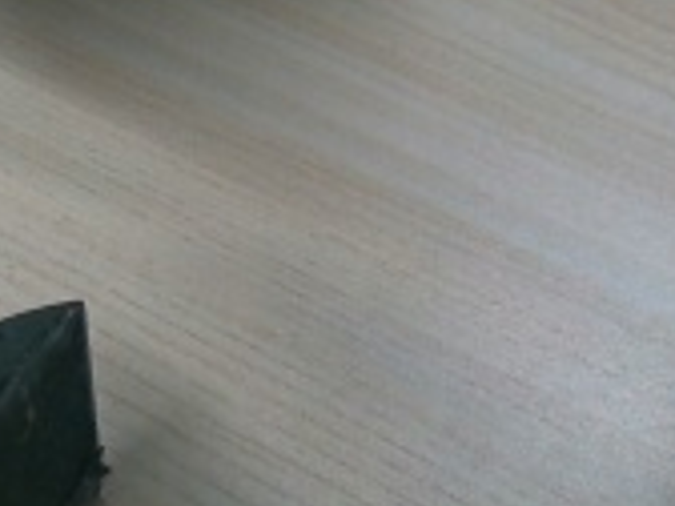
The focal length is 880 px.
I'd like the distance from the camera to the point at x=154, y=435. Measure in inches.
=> 4.2 inches
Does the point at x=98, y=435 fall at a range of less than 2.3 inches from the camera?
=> No
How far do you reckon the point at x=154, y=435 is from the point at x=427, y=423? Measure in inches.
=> 1.3 inches
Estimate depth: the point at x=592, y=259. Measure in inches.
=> 4.6 inches
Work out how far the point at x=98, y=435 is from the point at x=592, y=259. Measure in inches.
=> 2.7 inches
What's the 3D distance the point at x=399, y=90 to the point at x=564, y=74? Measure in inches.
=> 1.0 inches
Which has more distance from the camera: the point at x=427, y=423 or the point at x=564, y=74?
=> The point at x=564, y=74
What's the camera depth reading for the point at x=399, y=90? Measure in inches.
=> 5.3 inches
